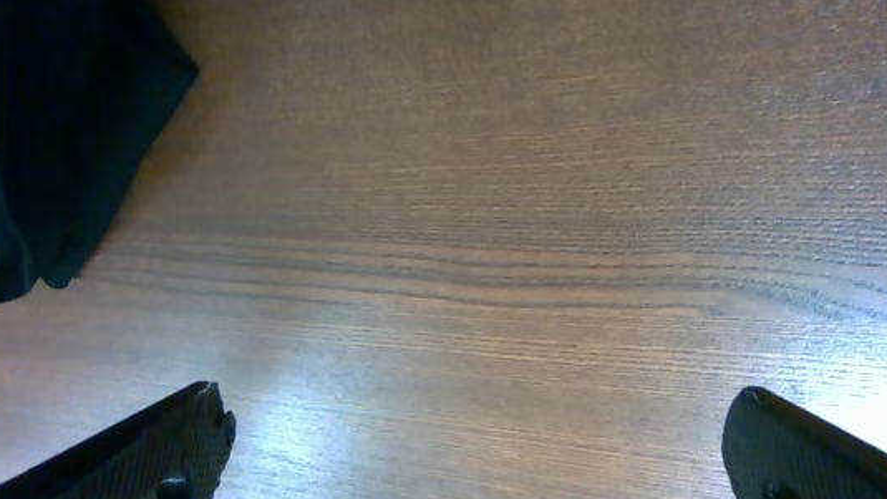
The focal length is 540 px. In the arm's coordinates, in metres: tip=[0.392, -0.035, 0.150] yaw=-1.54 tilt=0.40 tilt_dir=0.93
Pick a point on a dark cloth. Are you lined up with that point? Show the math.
Dark cloth: at (73, 70)
Where the gripper would land: (588, 231)
Error right in the image: about -0.291 m
Error up in the image: about 0.076 m
Image right, in the arm's axes = (cos(yaw), sin(yaw)) = (cos(-1.54), sin(-1.54)) = (0.031, -1.000)
Image up, in the arm's axes = (-sin(yaw), cos(yaw)) = (1.000, 0.031)
Move = error right * image right + error up * image up = -0.291 * (0.031, -1.000) + 0.076 * (1.000, 0.031) = (0.067, 0.293) m
Target = tip + move = (0.392, -0.035) + (0.067, 0.293) = (0.459, 0.258) m
Length of the move = sqrt(0.067^2 + 0.293^2) = 0.301 m
Lined up (within 0.02 m)? 0.301 >= 0.02, so no
